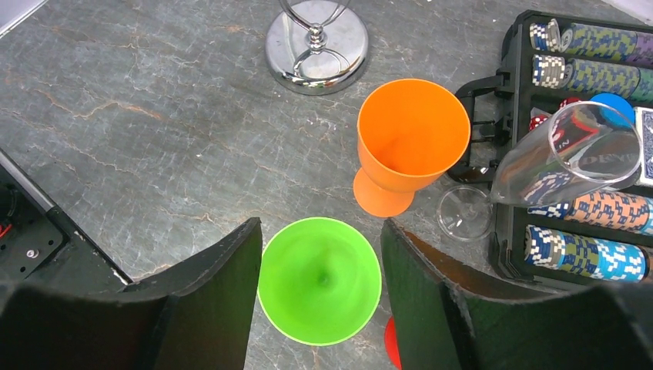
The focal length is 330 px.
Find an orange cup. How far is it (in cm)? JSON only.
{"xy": [413, 119], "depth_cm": 30.4}
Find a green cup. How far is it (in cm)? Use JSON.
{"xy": [320, 269], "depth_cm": 31.7}
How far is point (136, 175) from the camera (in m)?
0.423
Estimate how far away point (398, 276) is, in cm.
11.5
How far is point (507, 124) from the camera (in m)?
0.374
